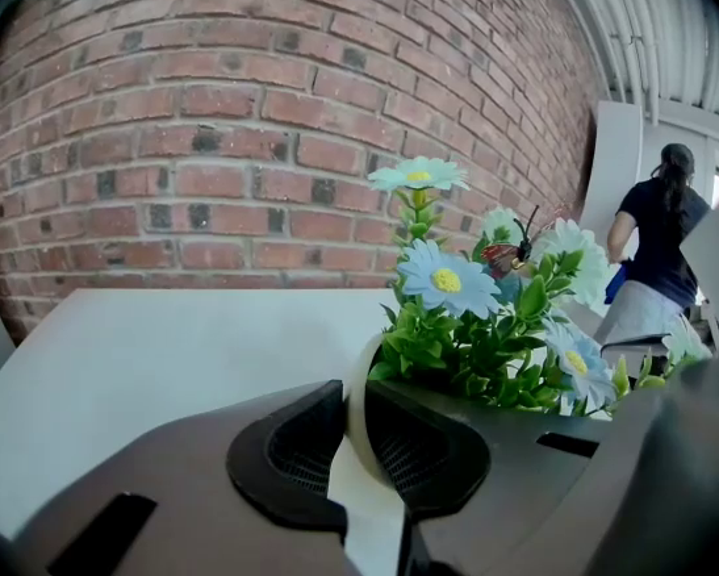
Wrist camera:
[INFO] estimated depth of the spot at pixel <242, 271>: 309 mm
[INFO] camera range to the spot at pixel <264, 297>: 300 mm
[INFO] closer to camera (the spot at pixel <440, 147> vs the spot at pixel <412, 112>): the spot at pixel <412, 112>
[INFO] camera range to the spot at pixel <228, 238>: 275 mm
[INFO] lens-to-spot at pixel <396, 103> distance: 268 mm
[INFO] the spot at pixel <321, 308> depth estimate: 312 mm
